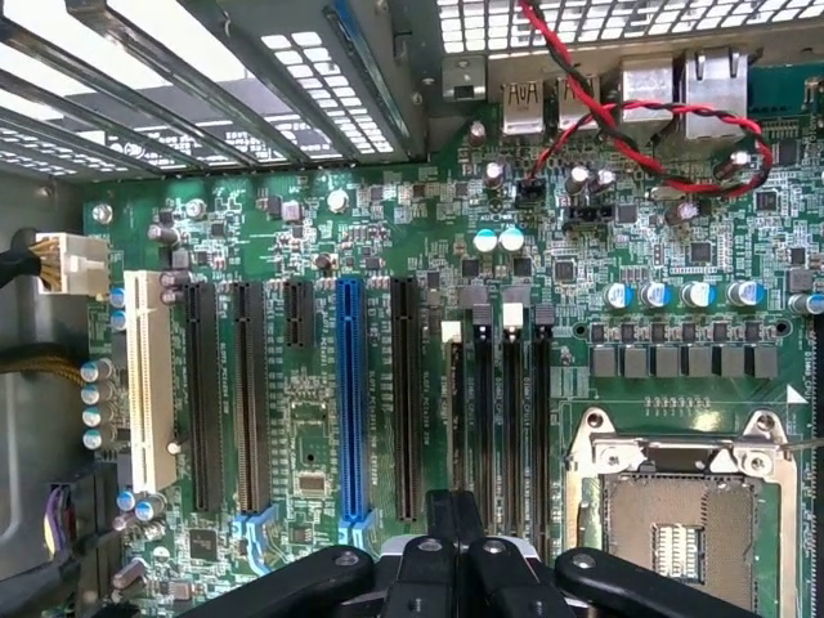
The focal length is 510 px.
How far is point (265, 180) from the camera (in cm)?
19.8
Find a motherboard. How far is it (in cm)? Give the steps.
Position in the image: (344, 341)
Edge pixels: (89, 341), (815, 341)
Size in pixels = 815 - 89 = 726 px
Physical size ~ 27.6 cm
Distance = focal length * physical size / size in pixels = 510 * 27.6 / 726 = 19.4 cm
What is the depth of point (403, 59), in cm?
13.6
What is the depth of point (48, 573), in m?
0.155
